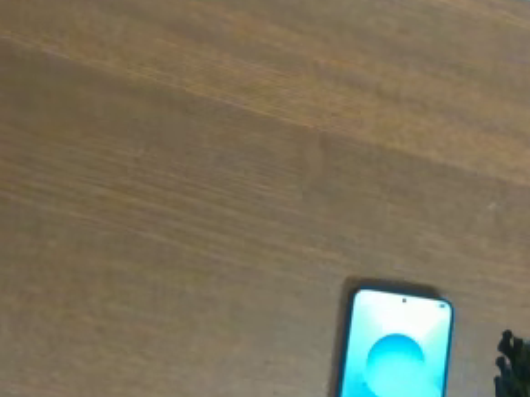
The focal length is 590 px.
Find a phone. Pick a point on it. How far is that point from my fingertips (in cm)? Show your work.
Where the fingertips would meet: pixel (239, 365), depth ≈ 9.5 cm
Phone: pixel (399, 325), depth ≈ 41.0 cm
Forward = object depth − fingertip depth = 41.0 − 9.5 = 31.5 cm
Right of the fingertips ≈ 10.8 cm
Down from the fingertips ≈ 8.4 cm
Distance = √(forward² + right² + down²) = √(31.5² + 10.8² + 8.4²) = 34.3 cm
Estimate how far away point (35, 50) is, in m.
0.396
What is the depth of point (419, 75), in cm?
44.8
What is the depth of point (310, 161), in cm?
42.3
